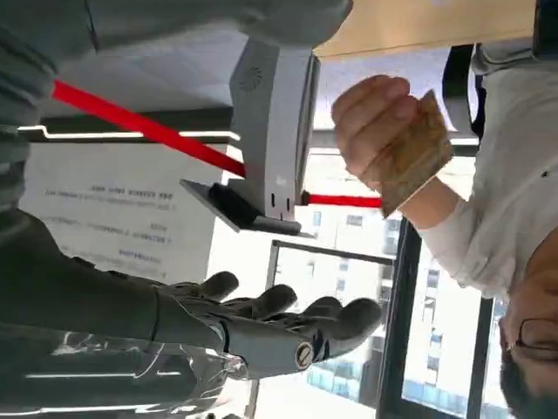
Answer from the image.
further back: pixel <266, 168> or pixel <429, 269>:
pixel <429, 269>
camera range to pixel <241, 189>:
117cm
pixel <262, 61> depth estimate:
123cm
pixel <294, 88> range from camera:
128cm
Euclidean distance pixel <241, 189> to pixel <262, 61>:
43cm
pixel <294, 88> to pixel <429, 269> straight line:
183cm
